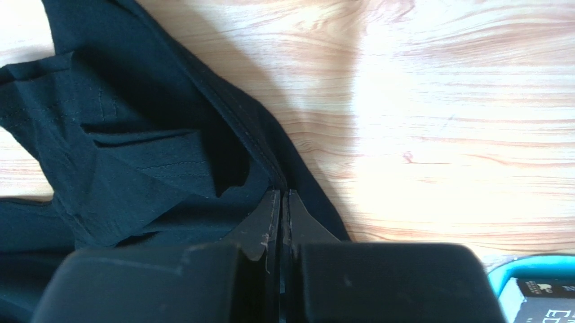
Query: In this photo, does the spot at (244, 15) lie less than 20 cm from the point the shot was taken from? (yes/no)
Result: yes
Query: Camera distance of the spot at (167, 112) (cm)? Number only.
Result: 15.6
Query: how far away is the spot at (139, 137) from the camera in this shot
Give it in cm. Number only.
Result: 14.9
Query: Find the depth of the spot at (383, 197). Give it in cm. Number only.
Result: 17.3
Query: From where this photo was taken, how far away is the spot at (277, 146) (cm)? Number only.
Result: 15.7
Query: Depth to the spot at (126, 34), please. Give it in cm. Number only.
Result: 14.2
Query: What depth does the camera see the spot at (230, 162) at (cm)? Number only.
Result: 16.0
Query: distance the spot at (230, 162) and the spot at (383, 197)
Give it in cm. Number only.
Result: 9.2
